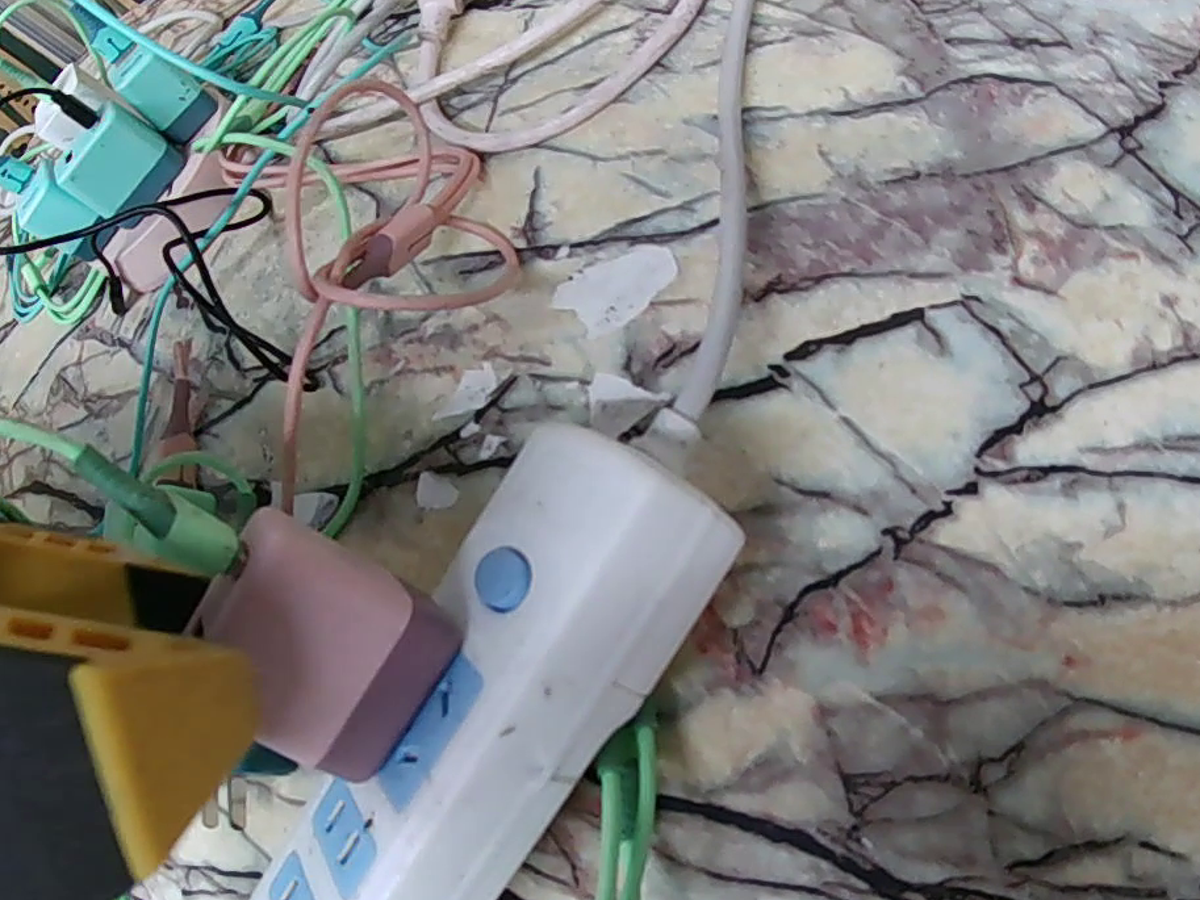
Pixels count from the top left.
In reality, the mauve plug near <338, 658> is 4.8 cm wide.
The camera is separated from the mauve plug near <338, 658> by 16.1 cm.
